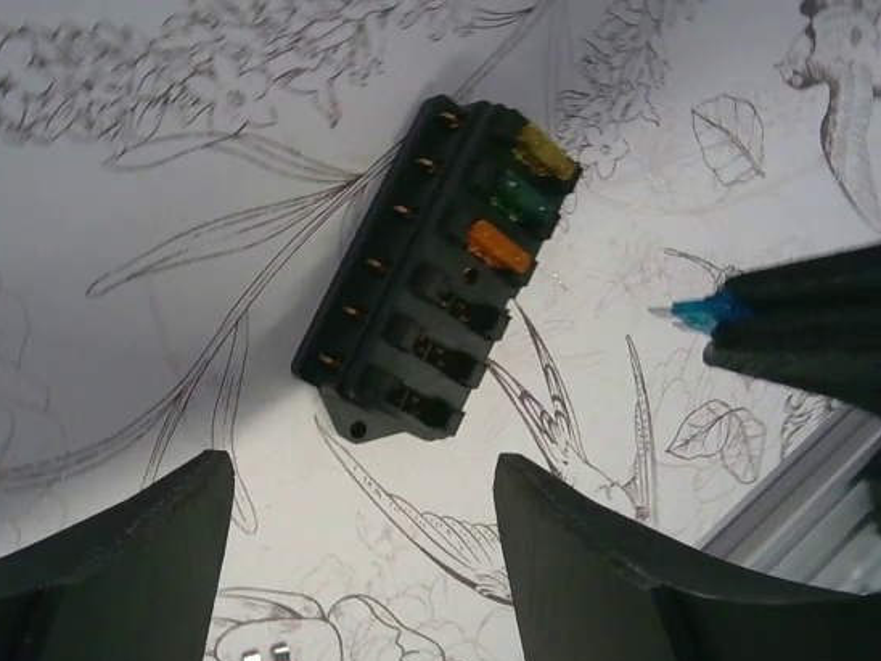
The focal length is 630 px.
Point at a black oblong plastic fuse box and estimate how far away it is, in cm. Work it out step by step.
Location: (409, 322)
Edge pixels: (353, 440), (513, 109)
Span in pixels = √((513 − 353)² + (440 − 109)²) = 368 px
Real span ≈ 10.5 cm
Depth = focal length × real span ÷ span in pixels = 630 × 10.5 ÷ 368 = 18.0 cm
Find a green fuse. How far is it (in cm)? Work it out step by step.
Location: (516, 200)
Edge pixels: (496, 185), (549, 224)
Span in pixels = √((549 − 496)² + (224 − 185)²) = 66 px
Real span ≈ 1.9 cm
Depth = focal length × real span ÷ span in pixels = 630 × 1.9 ÷ 66 = 18.1 cm
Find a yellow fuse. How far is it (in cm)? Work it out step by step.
Location: (534, 151)
Edge pixels: (518, 134), (565, 179)
Span in pixels = √((565 − 518)² + (179 − 134)²) = 65 px
Real span ≈ 1.9 cm
Depth = focal length × real span ÷ span in pixels = 630 × 1.9 ÷ 65 = 18.4 cm
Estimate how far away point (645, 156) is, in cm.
23.1
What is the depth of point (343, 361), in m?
0.175
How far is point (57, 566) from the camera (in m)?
0.079
